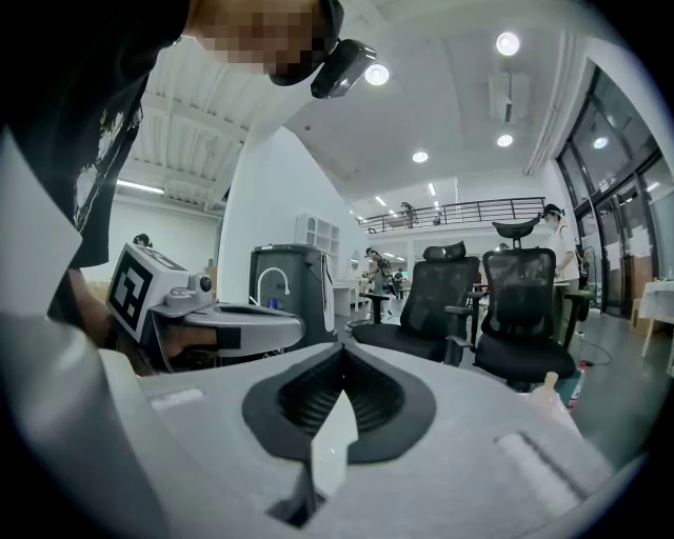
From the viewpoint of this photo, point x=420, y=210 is 558.2 cm away.
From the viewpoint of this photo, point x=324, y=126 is 405.8 cm away.
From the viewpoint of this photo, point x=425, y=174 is 545.1 cm away.
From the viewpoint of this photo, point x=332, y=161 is 574.6 cm away.
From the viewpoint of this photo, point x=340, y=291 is 310.3 cm away.
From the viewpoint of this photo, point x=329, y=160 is 569.5 cm away.
